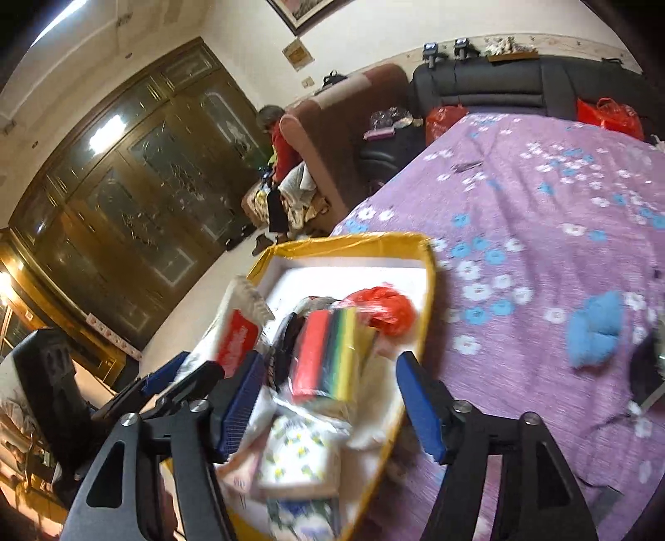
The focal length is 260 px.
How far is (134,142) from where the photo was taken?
1.869 metres

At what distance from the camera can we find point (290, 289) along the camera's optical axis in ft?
1.099

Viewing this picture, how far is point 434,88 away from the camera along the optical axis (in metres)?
1.038

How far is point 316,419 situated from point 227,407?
10.3 centimetres

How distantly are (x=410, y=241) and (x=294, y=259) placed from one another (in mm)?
165

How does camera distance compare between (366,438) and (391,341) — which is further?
(391,341)

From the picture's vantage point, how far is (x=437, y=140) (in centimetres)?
44.3

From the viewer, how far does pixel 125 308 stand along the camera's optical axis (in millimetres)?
2335

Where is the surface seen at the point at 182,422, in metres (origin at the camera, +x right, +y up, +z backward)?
(-0.047, -0.044, -0.064)

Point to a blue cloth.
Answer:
(594, 333)

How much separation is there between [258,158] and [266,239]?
1374 millimetres

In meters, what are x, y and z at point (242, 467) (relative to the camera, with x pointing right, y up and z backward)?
(-0.073, -0.154, -0.170)

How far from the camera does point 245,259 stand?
244.6 cm

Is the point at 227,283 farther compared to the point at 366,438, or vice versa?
the point at 227,283

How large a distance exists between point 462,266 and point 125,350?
342.6 cm

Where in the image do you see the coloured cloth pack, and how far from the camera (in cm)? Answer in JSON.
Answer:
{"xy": [328, 354], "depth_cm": 17.5}

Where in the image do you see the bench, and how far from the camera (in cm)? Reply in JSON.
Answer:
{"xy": [540, 217], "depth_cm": 21.3}

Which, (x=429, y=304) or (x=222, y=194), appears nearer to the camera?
(x=429, y=304)

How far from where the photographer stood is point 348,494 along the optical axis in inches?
5.70

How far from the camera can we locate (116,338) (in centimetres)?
223.9
